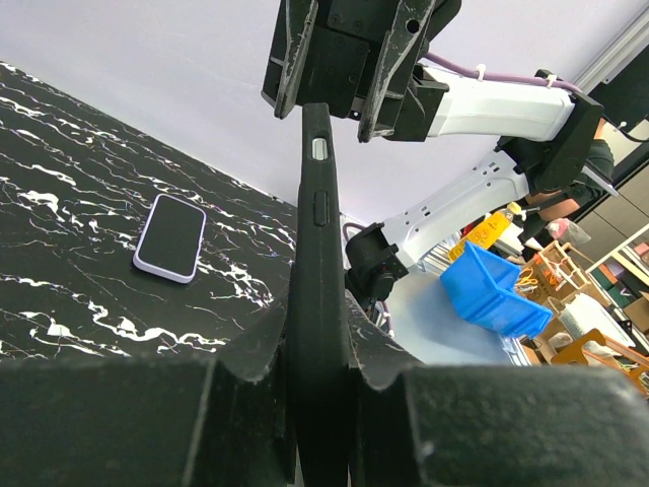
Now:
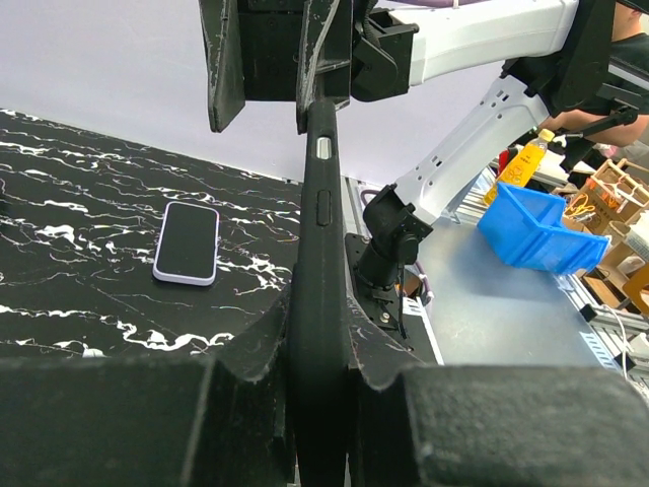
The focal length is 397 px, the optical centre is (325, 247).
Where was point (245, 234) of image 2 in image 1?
[228, 241]
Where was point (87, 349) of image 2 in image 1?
[54, 324]
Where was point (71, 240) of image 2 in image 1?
[54, 210]
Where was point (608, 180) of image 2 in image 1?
[553, 259]
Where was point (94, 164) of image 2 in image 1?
[89, 140]
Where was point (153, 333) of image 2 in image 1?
[124, 320]
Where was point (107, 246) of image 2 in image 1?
[91, 223]
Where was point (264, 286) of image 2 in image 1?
[238, 295]
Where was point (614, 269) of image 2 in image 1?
[545, 341]
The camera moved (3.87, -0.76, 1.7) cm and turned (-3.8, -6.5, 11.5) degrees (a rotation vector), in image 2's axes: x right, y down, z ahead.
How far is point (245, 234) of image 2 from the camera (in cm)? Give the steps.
Match in image 1: (228, 241)
Lens distortion: small
With the camera's turn undone = (228, 241) rotated by (3.8, 6.5, -11.5) degrees = (272, 230)
Shift in x = 272 - 245 = 27 px
Pixels from centre = 272 - 325 = -53 px
Depth = (focal length * move right - pixels from centre * move ahead) / shift = (397 * 3.87 - (-53) * 1.7) / 27 = (1536.39 - (-90.1)) / 27 = 1626.49 / 27 = 60.2 cm
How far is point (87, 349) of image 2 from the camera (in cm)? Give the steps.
Match in image 1: (54, 324)
Lens distortion: small
With the camera's turn undone = (54, 324) rotated by (3.8, 6.5, -11.5) degrees = (135, 337)
Shift in x = 135 - 87 = 48 px
Pixels from centre = 135 - 325 = -190 px
Depth = (focal length * move right - pixels from centre * move ahead) / shift = (397 * 3.87 - (-190) * 1.7) / 48 = (1536.39 - (-323)) / 48 = 1859.39 / 48 = 38.7 cm
